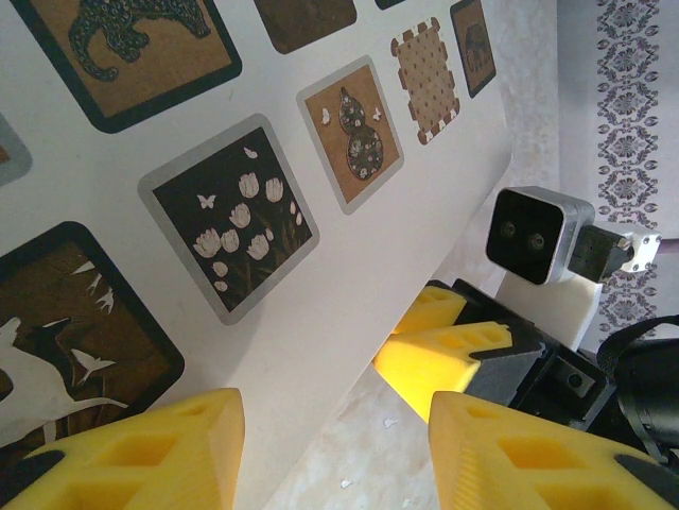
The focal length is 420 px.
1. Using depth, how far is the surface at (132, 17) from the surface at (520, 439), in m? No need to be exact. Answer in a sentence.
The straight-line distance between the surface at (132, 17) and the surface at (520, 439) is 0.11 meters.
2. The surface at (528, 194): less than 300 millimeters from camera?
Yes.
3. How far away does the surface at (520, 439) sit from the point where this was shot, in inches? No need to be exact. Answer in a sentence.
Seen from the camera, the surface at (520, 439) lies at a depth of 3 inches.
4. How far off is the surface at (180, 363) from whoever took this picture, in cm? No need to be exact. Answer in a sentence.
The surface at (180, 363) appears at a camera distance of 9 centimeters.
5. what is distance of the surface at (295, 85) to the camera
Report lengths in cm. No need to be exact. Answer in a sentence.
The camera is separated from the surface at (295, 85) by 11 centimeters.
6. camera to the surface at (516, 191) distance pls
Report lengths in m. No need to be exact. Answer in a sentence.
From the lens, the surface at (516, 191) is about 0.21 meters away.
